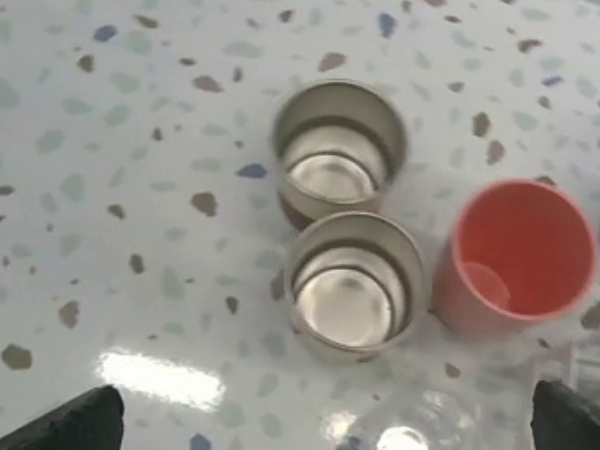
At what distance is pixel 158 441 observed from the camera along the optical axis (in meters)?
0.413

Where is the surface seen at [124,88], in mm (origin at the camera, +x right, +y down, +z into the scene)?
(-118, -92, 494)

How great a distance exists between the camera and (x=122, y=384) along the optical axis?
424mm

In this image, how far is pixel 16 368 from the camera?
0.426 metres

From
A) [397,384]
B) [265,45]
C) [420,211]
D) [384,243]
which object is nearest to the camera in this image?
[384,243]

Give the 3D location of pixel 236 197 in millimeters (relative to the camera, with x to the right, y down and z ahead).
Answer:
(-41, -18, 470)

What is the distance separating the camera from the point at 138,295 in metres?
0.444

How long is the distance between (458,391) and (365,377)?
2.37 inches

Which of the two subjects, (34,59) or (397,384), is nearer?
(397,384)

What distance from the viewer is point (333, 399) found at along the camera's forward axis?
425 millimetres

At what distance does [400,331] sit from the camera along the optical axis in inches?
14.70

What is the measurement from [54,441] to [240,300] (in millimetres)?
328

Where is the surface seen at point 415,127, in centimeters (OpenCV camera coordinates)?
(8.2, -6.8, 49.3)

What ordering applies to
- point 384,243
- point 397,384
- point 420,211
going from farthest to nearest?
1. point 420,211
2. point 397,384
3. point 384,243

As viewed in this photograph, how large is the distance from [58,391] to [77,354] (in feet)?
0.080

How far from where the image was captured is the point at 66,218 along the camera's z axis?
0.460 meters

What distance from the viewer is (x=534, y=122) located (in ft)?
1.639

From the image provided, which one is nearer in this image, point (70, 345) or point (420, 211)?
point (70, 345)

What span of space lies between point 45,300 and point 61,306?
0.034ft

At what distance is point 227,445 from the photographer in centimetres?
41.3

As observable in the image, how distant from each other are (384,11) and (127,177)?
0.224m

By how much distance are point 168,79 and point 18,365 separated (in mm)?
212

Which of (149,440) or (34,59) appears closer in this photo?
(149,440)
